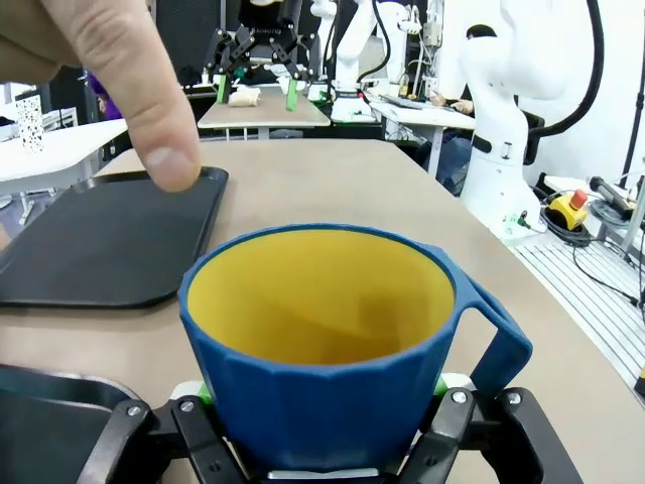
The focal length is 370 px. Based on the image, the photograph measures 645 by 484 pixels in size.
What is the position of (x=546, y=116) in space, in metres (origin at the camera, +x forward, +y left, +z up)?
(2.518, -1.887, 1.110)

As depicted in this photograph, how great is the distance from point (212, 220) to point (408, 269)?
312mm

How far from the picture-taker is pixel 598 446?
15.9 cm

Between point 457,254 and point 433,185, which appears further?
point 433,185

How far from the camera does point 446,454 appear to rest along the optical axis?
7.4 centimetres

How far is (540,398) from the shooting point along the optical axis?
0.200 m

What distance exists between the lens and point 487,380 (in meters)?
0.103

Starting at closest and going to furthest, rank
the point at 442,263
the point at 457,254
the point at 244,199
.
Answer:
the point at 442,263
the point at 457,254
the point at 244,199

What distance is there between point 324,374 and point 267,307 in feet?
0.216

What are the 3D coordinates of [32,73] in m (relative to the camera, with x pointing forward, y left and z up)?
(0.092, 0.107, 0.065)

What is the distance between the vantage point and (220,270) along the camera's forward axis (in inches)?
4.33

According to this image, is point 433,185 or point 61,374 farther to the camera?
point 433,185

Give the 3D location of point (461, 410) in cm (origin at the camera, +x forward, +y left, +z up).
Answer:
(9.0, -3.9, -4.5)

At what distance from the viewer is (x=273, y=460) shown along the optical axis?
0.267ft

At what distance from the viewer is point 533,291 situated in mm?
308

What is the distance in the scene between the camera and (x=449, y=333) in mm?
76

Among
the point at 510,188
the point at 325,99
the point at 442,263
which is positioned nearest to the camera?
the point at 442,263

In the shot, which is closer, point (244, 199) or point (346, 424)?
point (346, 424)

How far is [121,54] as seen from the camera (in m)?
0.076

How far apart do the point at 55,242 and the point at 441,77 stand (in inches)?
199.20

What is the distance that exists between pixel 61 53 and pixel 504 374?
7.18 inches

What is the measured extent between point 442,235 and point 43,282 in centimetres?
42.7

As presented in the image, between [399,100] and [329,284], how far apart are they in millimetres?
2343
